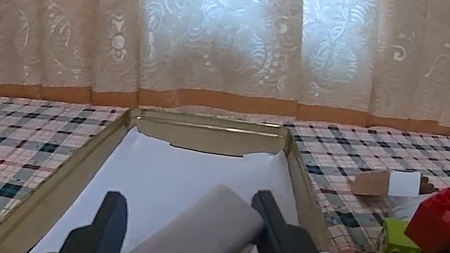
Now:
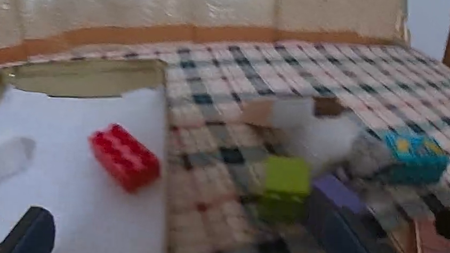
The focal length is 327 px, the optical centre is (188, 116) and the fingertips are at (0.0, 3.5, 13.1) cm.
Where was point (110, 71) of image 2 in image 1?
[233, 131]
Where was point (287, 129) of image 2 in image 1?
[394, 200]
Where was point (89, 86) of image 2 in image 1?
[211, 142]
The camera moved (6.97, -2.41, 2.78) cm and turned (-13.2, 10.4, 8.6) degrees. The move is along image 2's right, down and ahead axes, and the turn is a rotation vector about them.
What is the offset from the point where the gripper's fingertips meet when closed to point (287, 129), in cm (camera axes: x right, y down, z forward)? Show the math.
Match in image 1: (394, 200)
Lens distortion: too large to triangulate
Depth by eye: about 29.6 cm
Right of the camera: about 9.3 cm
Down from the camera: about 1.2 cm
From the fingertips = (right, down, depth) - fingertips = (9.3, 1.2, 29.6) - (0.0, 3.5, 13.1) = (9.3, -2.3, 16.5) cm
Between the fingers? no
